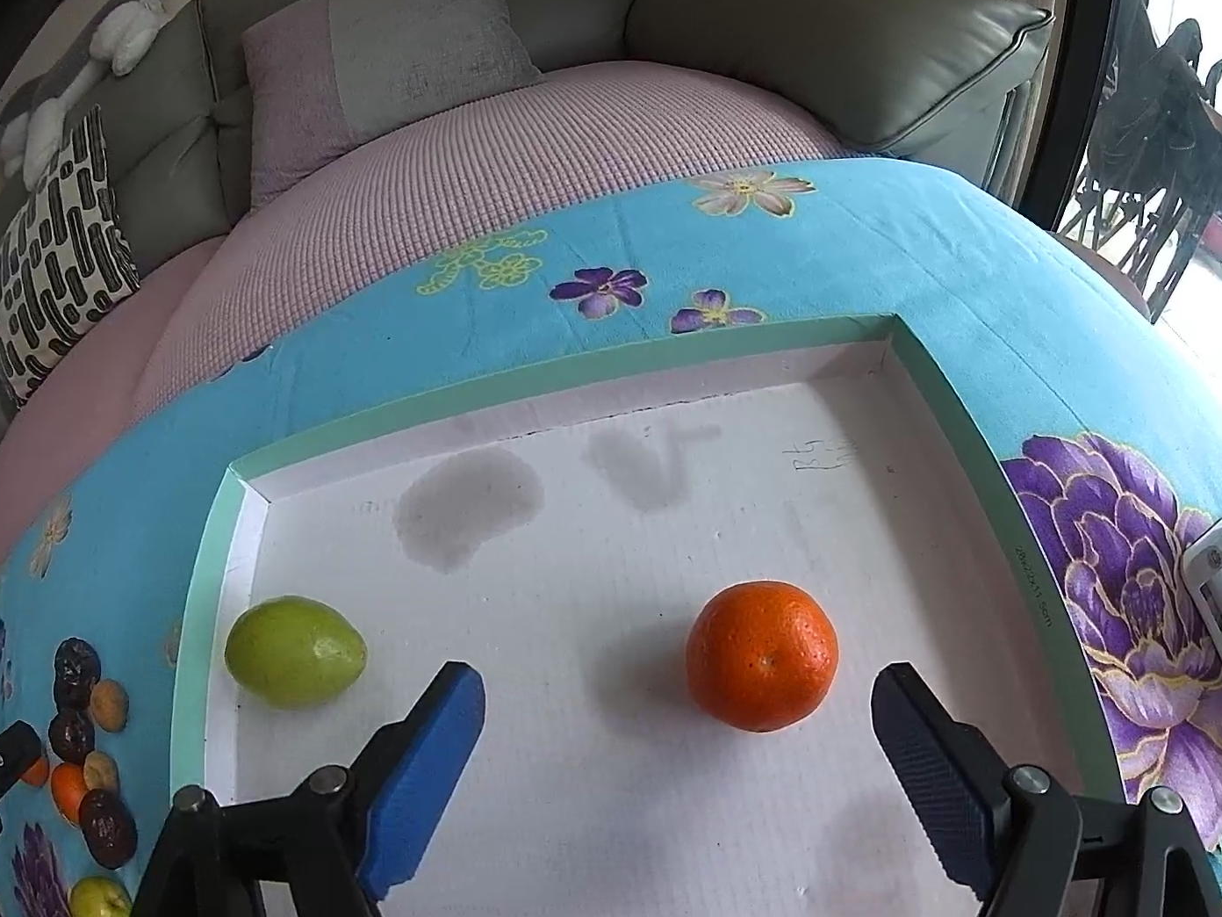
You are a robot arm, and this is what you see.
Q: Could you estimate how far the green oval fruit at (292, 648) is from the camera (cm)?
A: ~13 cm
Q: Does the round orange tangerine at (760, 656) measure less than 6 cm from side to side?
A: yep
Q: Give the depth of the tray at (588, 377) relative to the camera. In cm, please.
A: ~19 cm
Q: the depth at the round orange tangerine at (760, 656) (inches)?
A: ~5 in
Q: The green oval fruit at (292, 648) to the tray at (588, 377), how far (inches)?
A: ~5 in
